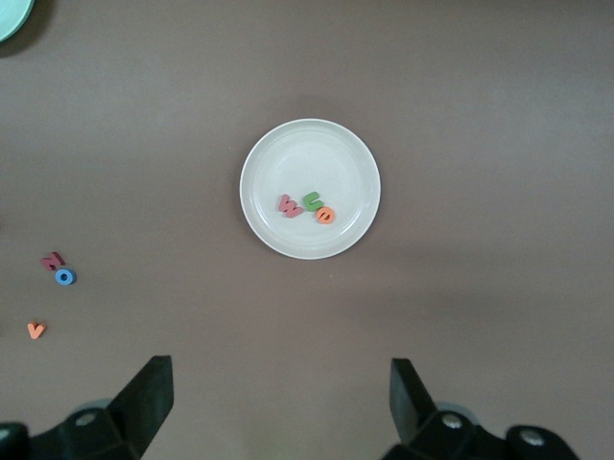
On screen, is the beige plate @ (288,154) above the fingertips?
Yes.
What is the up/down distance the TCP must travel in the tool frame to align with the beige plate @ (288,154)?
I'd say 12.6cm up.
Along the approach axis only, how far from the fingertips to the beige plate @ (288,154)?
About 38.3cm, forward only.
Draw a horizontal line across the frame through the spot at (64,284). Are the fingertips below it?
Yes.
